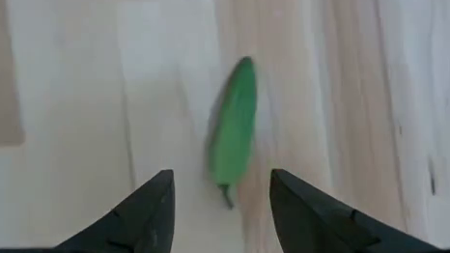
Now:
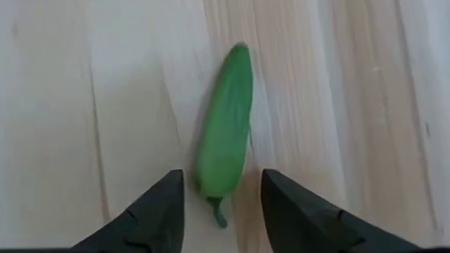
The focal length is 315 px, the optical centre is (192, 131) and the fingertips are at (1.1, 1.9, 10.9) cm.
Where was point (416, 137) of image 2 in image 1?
[391, 135]
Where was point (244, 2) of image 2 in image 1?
[251, 21]
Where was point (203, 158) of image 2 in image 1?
[216, 151]
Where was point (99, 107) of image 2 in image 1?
[130, 108]
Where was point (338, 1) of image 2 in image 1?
[329, 19]
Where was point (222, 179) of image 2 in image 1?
[231, 169]
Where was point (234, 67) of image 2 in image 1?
[241, 78]
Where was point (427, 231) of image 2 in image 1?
[398, 215]
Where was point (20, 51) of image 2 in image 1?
[64, 58]
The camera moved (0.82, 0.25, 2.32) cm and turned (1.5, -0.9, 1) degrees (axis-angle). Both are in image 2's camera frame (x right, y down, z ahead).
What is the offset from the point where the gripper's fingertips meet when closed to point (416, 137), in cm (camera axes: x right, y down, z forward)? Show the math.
In image 1: (391, 135)
Lens distortion: small
Corrected for the turn = (391, 135) rotated by (-1.5, 0.9, -1) degrees = (398, 140)
Shift in x = 398 - 416 = -18 px
Pixels from centre = 398 - 192 = 206 px
Depth = (focal length * move right - pixels from centre * move ahead) / shift = (315 * 0.82 - 206 * 2.32) / (-18) = (258.3 - 477.92) / (-18) = -219.62 / (-18) = 12.2 cm
Right of the camera = (x - centre x) * depth / focal length = (416 - 192) * 12.2 / 315 = 8.7 cm
Down from the camera = (y - centre y) * depth / focal length = (137 - 131) * 12.2 / 315 = 0.2 cm
From the fingertips = (right, down, depth) - fingertips = (8.7, 0.2, 12.2) - (1.1, 1.9, 10.9) = (7.6, -1.7, 1.3) cm
Would the fingertips close on that exact spot? no
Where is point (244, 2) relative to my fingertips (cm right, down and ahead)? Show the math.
In image 1: (251, 21)
Lens distortion: small
Corrected for the turn = (251, 21) rotated by (-1.5, 0.9, -1) degrees = (254, 29)
Shift in y = 29 - 2 = 27 px
Pixels from centre = 29 - 131 = -102 px
Depth = (focal length * move down - pixels from centre * move ahead) / shift = (315 * 0.25 - (-102) * 2.32) / 27 = (78.75 - (-236.64)) / 27 = 315.39 / 27 = 11.7 cm
Right of the camera = (x - centre x) * depth / focal length = (244 - 192) * 11.7 / 315 = 1.9 cm
Down from the camera = (y - centre y) * depth / focal length = (2 - 131) * 11.7 / 315 = -4.8 cm
From the fingertips = (right, down, depth) - fingertips = (1.9, -4.8, 11.7) - (1.1, 1.9, 10.9) = (0.8, -6.7, 0.8) cm
Would the fingertips close on that exact spot? no
